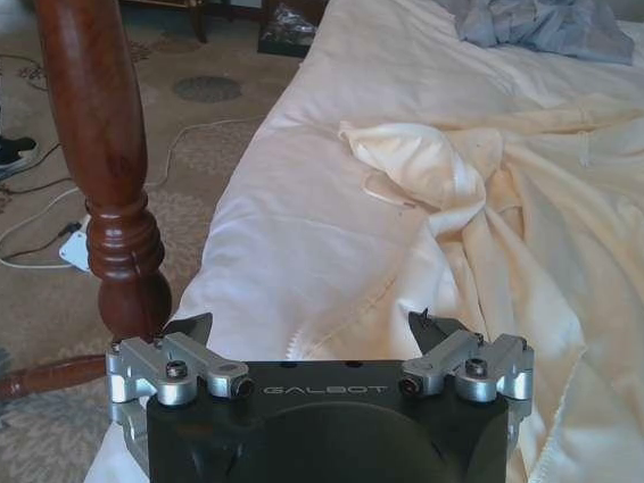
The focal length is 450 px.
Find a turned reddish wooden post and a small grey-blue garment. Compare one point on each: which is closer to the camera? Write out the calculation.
Turned reddish wooden post: at (89, 71), depth ≈ 45.0 cm
Small grey-blue garment: at (552, 19), depth ≈ 99.7 cm
Comparison: 45.0 < 99.7
Closer: turned reddish wooden post
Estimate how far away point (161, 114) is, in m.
2.008
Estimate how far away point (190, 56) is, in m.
2.677
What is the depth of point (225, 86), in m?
2.331
